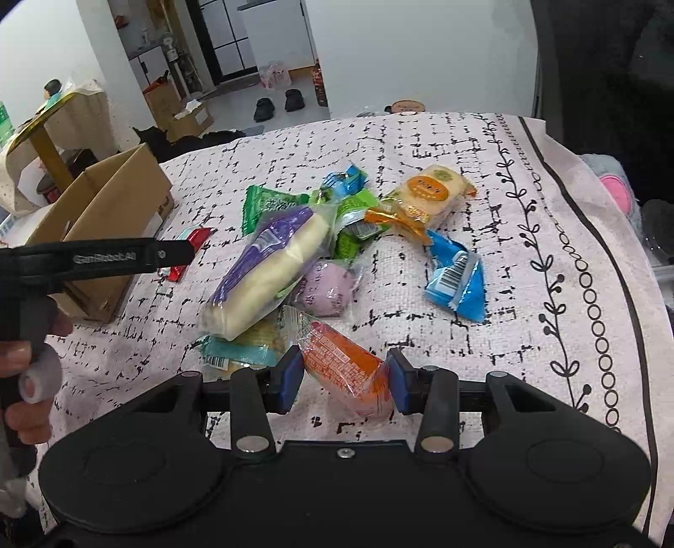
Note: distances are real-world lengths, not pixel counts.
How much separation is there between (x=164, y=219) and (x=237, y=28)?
304.9 cm

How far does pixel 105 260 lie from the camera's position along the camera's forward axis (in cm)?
13.2

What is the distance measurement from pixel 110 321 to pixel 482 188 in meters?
0.398

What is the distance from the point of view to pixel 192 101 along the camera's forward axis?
172.7 centimetres

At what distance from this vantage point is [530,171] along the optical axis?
0.256 meters

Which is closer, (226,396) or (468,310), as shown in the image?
(226,396)

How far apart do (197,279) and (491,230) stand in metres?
0.264

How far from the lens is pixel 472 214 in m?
0.251

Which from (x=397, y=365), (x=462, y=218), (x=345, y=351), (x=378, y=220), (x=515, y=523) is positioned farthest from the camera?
(x=462, y=218)

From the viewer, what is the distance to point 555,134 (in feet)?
0.769

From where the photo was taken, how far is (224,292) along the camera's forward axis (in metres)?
0.184

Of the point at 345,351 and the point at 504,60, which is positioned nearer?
the point at 345,351

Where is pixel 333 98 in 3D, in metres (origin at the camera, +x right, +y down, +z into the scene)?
(-0.058, -0.796, 1.230)

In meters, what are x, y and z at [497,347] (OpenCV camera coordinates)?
(0.094, 0.043, 0.177)

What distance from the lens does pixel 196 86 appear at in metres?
2.515

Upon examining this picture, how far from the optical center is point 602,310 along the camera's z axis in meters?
0.156

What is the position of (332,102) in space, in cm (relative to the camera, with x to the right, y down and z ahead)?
(-6.4, -78.0, 124.6)

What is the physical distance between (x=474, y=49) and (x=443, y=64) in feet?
0.513

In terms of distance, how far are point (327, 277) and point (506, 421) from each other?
0.171m

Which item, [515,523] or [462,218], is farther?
[462,218]

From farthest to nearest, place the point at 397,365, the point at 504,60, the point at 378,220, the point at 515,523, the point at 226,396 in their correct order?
the point at 504,60
the point at 378,220
the point at 397,365
the point at 226,396
the point at 515,523

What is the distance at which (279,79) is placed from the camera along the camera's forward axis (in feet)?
6.576

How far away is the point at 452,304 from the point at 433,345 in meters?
0.028
